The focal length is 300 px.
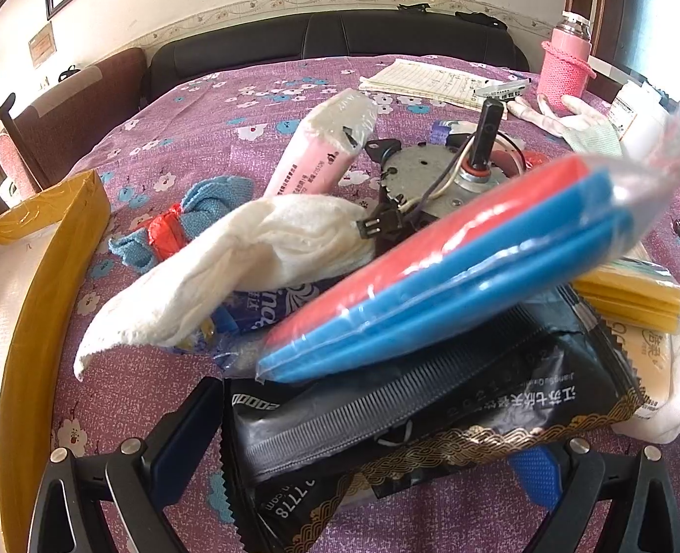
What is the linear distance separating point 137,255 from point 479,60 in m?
1.52

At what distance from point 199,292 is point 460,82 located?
47.8 cm

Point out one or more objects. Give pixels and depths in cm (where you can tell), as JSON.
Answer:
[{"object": "white towel", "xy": [239, 266], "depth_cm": 7.8}, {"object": "yellow cardboard box", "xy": [27, 276]}, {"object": "black foil pouch", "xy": [407, 414], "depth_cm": 5.8}, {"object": "pink tissue pack", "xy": [318, 157], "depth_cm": 10.7}, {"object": "blue cloth", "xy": [205, 207], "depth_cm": 14.0}]

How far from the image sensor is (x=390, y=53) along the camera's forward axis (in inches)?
41.68

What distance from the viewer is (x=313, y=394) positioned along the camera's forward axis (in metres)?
0.07

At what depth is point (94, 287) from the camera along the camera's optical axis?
0.497 feet

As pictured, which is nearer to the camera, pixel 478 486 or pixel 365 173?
pixel 478 486

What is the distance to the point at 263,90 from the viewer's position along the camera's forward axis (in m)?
0.36

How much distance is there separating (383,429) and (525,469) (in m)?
0.05

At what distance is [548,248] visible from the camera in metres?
0.04

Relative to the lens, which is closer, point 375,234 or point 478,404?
point 478,404

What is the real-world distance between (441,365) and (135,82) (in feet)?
5.99

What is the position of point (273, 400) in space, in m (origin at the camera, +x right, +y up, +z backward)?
(-0.018, -0.033, -0.076)

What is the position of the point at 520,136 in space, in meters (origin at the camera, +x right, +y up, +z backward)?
(0.187, 0.151, -0.255)

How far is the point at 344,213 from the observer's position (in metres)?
0.09

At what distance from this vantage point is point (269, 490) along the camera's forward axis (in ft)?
0.21

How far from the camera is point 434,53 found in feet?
3.40

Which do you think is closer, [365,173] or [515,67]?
[365,173]
